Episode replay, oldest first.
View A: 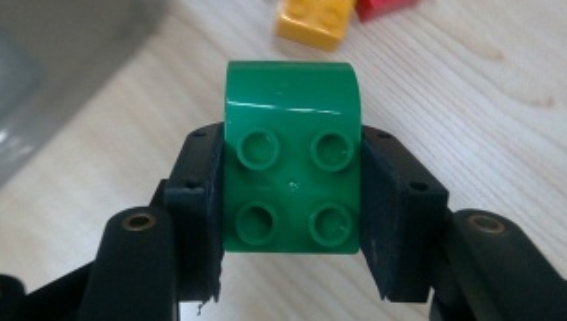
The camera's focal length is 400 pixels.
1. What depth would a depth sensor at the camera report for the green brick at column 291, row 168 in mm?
102 mm
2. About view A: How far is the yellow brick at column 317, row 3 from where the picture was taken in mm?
181 mm
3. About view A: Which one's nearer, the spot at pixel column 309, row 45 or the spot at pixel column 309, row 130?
the spot at pixel column 309, row 130
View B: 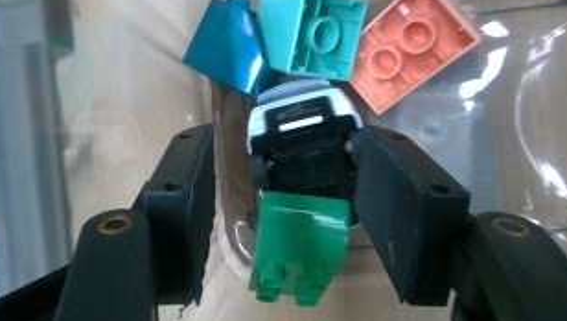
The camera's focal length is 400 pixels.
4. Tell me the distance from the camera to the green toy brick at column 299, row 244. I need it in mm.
141 mm
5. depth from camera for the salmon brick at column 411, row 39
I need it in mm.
162 mm
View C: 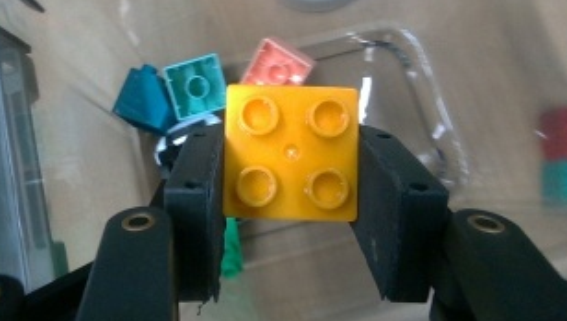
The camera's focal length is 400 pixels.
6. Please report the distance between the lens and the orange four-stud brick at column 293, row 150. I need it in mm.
102 mm
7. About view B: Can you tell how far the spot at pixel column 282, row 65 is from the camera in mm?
145 mm
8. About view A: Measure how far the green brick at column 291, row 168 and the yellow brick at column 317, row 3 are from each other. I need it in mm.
109 mm
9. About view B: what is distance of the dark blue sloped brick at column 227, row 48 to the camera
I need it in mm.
148 mm
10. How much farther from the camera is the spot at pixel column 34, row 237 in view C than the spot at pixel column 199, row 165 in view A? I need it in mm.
47 mm
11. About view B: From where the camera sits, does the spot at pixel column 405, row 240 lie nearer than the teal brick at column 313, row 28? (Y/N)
Y
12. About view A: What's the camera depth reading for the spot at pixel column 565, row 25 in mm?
213 mm
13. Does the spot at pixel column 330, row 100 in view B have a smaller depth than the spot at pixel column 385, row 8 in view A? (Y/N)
Y
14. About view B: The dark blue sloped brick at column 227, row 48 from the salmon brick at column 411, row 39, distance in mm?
74 mm
